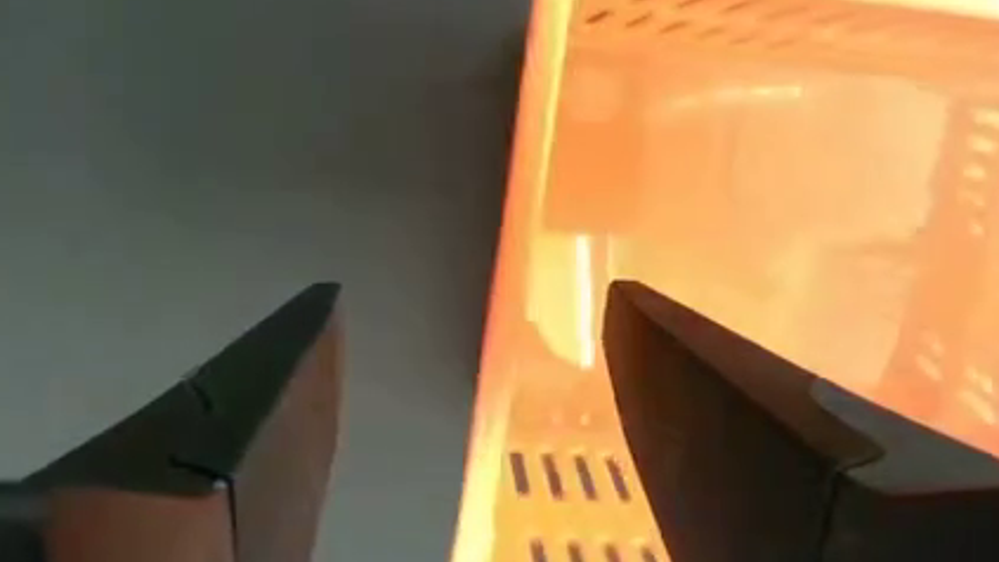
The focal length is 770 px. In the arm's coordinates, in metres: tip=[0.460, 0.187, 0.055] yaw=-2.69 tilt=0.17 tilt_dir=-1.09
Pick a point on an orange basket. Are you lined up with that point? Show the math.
Orange basket: pixel (853, 147)
Spot straight below the gripper: (472, 237)
Offset right in the picture ≈ 0.081 m
Offset up in the picture ≈ 0.020 m
Picture right, in the arm's axes = (cos(yaw), sin(yaw)) = (cos(-2.69), sin(-2.69)) = (-0.900, -0.436)
Picture up, in the arm's axes = (-sin(yaw), cos(yaw)) = (0.436, -0.900)
Move = offset right · picture right + offset up · picture up = 0.081 · (-0.900, -0.436) + 0.020 · (0.436, -0.900) = (-0.064, -0.053) m
New position = tip + move = (0.460, 0.187) + (-0.064, -0.053) = (0.396, 0.134) m
Length of the move = √((-0.064)² + (-0.053)²) = 0.083 m
Lined up (within 0.02 m)? 0.083 ≥ 0.02, so no
